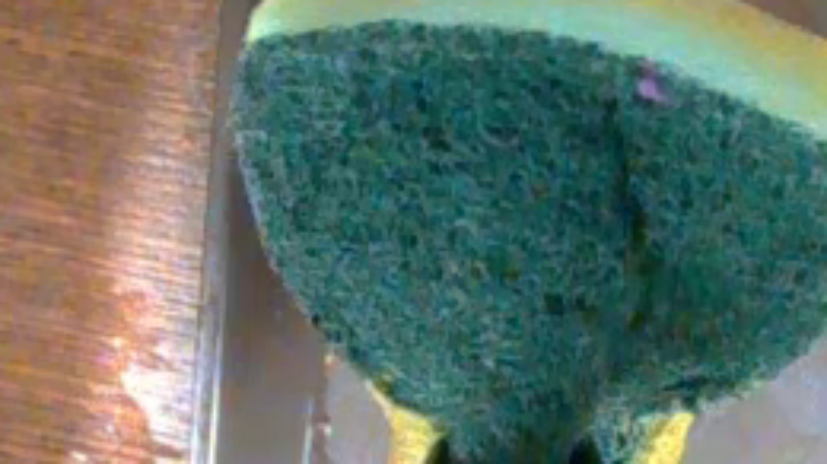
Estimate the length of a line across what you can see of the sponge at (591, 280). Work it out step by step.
Physical size: about 5.0 cm
Endpoints: (235, 137), (790, 360)
Apparent size = sqrt((790 - 235)^2 + (360 - 137)^2) = 598 px
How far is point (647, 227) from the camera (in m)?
0.080
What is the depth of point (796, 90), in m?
0.081
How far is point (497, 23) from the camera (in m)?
0.075
